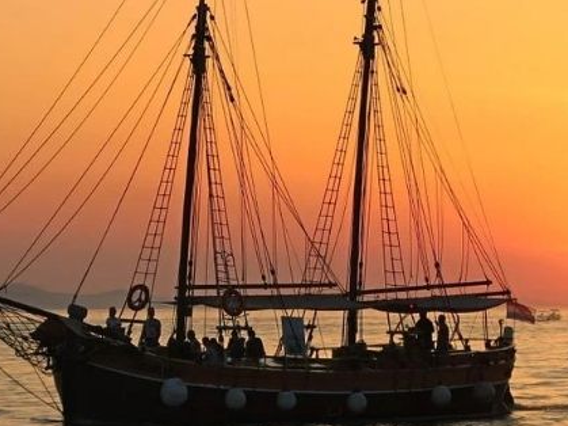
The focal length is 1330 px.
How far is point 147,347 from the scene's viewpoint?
50.8 m

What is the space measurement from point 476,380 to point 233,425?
12.1 metres

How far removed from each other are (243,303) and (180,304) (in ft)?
8.53

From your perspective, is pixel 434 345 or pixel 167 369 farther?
pixel 434 345

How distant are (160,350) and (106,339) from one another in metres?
2.88

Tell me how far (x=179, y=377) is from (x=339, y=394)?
274 inches

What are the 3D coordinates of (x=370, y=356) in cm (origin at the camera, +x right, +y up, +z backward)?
(363, -598, -5562)

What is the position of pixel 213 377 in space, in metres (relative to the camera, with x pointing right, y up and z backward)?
(-2.67, -6.27, -50.85)

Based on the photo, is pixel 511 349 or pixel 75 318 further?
pixel 511 349

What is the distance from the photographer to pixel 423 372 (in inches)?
2193

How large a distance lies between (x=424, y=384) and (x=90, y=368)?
1440 cm

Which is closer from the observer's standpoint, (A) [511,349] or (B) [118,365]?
(B) [118,365]

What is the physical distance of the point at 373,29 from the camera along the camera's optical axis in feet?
204

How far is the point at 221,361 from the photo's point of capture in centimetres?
5155

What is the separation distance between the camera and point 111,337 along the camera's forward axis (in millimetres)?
50086

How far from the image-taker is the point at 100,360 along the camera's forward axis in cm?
4952

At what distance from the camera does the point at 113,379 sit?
163ft

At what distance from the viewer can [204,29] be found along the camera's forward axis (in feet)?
184

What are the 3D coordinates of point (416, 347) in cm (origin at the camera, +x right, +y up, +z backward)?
(564, -572, -5635)

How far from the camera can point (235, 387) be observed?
51016 millimetres

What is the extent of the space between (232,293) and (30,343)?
8.34 meters
